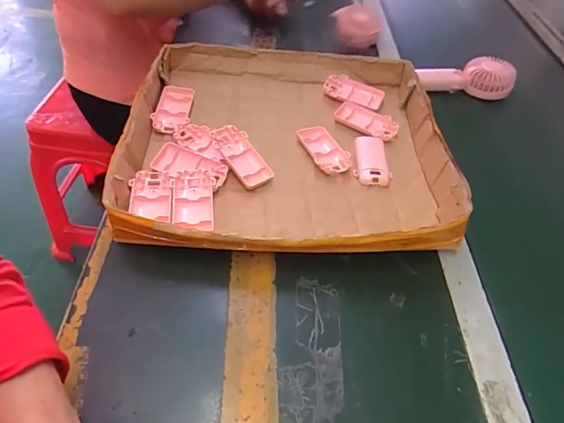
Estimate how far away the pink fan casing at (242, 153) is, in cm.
53.1
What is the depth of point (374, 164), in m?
0.567
